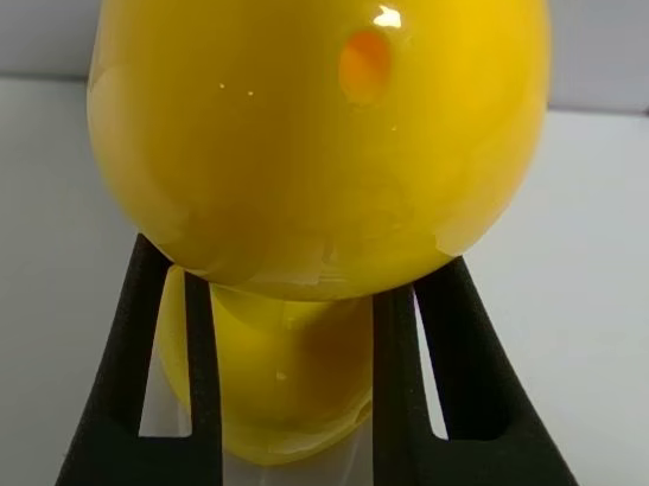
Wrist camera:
Is point (565, 14) nearer the camera than point (630, 236), or is it the reverse? -> point (565, 14)
Depth to point (27, 231), please. [mm] Digits only. -> 211
Work out how far point (525, 248) is from the camera's viewpoint. [mm] Digits only. -> 231
Point (46, 107) is how far from the camera? [mm] Digits only. -> 226
Work out how far point (508, 343) is from the camera's viewpoint. [mm] Digits only. -> 219
please estimate depth for point (558, 134)
[mm] Digits only. -> 248
